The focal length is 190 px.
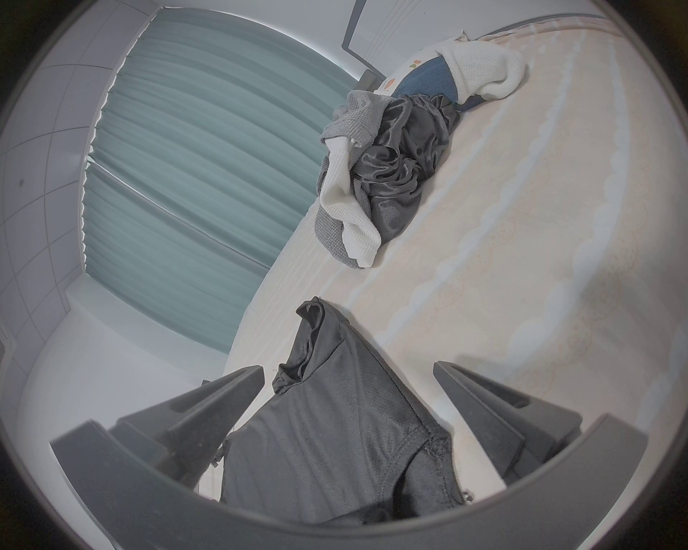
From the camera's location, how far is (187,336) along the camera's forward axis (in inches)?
77.22

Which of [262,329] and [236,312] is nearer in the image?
[262,329]

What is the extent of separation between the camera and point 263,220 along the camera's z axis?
56.84 inches

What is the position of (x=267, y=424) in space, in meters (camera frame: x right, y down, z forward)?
(-0.121, 0.235, 0.233)

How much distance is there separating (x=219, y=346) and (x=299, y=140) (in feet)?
8.540

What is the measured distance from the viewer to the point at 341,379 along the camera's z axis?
6.50 inches

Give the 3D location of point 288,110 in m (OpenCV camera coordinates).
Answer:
(-0.396, -1.195, 1.044)

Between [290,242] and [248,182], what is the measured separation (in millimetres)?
718

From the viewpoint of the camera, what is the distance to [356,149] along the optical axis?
0.184m

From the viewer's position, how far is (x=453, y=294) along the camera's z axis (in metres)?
0.121

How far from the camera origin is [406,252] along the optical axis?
0.185 m

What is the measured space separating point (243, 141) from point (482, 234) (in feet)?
5.304

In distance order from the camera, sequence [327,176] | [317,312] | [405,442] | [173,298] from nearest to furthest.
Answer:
[405,442], [327,176], [317,312], [173,298]

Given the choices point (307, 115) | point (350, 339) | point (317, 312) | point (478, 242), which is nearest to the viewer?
point (478, 242)

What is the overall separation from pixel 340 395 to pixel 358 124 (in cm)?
27.8

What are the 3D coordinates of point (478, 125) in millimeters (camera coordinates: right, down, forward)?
(175, -194, 166)

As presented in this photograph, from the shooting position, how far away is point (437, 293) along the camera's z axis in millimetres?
132

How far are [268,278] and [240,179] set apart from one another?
846 millimetres

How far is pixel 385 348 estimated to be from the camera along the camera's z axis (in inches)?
5.85

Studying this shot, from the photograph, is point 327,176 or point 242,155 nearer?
point 327,176

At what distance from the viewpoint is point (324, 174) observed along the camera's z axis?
27.0cm

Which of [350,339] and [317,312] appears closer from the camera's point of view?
[350,339]

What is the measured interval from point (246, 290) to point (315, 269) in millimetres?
1674
